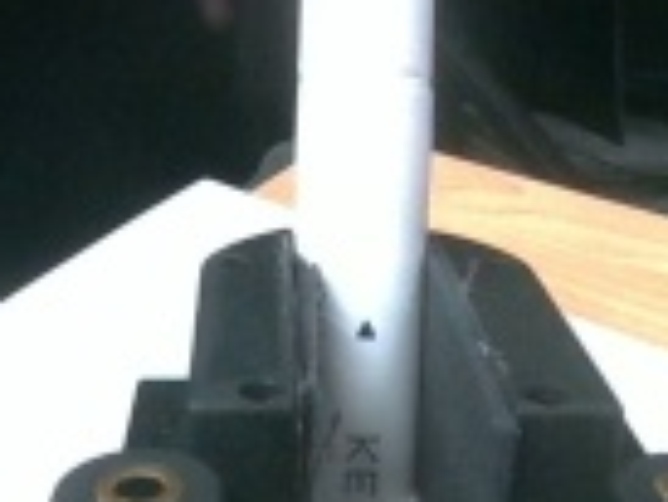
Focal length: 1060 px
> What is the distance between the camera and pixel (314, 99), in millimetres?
87 mm
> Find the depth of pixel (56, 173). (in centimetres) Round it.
112 cm
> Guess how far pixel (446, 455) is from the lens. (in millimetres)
85 mm
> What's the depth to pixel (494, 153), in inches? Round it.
61 in
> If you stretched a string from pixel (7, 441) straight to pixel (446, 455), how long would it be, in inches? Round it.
13 in
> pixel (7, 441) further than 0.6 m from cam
no
